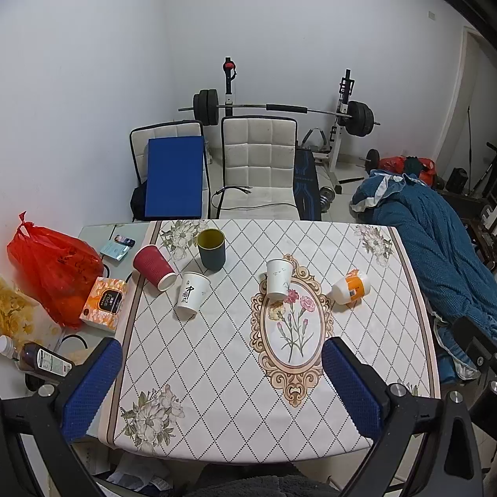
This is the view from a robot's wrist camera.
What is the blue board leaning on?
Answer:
The blue board is leaning on a white chair behind the table.
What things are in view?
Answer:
In view are a table with a patterned cloth, several cups, chairs, a barbell on a rack, a red plastic bag, bottles, a small box and blue bedding.
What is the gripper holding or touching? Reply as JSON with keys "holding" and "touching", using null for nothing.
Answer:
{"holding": null, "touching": null}
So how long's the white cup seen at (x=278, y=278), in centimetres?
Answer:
10.5 cm
